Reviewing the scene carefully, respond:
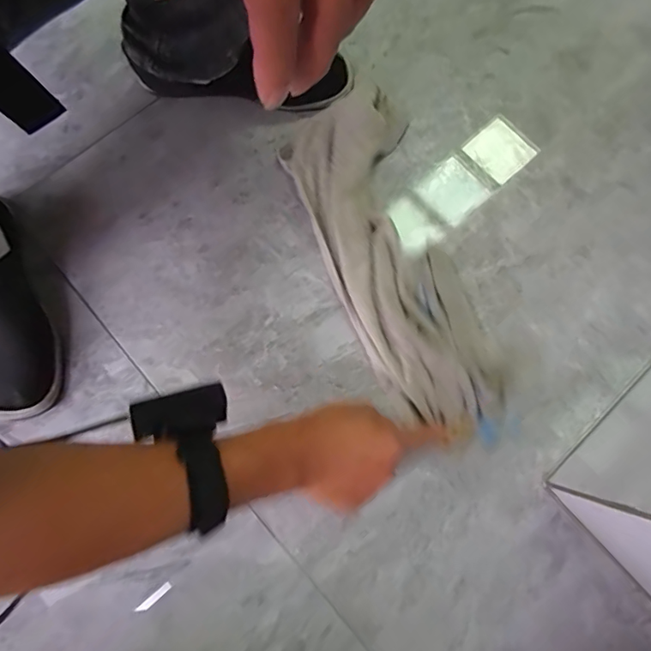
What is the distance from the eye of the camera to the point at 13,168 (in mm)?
597

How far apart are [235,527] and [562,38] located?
70.0 cm

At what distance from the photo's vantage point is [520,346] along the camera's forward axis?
0.50 meters

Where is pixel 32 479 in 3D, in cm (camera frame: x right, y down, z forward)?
(-17.8, 9.3, 32.0)

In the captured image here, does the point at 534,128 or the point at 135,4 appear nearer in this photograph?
the point at 135,4

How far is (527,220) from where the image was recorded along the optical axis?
1.752 feet

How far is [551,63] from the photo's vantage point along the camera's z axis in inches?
22.61

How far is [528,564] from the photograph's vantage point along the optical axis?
46.6 cm

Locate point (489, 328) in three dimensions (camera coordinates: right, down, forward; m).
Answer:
(0.179, 0.003, 0.507)

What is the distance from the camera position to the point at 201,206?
57.2 centimetres

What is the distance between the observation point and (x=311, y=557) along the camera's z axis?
48.4 centimetres

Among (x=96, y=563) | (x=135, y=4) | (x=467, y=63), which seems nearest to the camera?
(x=96, y=563)

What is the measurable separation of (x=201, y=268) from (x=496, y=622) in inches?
18.40

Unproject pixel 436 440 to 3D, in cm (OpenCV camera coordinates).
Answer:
(11.4, 11.6, 48.5)

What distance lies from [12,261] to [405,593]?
1.718 feet

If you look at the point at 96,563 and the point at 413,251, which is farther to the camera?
the point at 413,251

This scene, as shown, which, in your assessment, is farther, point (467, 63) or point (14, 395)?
point (467, 63)

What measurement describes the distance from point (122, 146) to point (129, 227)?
0.10 m

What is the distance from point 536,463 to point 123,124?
61.1cm

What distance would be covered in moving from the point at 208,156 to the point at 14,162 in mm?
227

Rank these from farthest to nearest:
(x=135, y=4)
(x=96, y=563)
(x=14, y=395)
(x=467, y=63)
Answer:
(x=467, y=63) → (x=14, y=395) → (x=135, y=4) → (x=96, y=563)

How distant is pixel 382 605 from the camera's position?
0.47 meters

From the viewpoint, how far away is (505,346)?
49.9cm
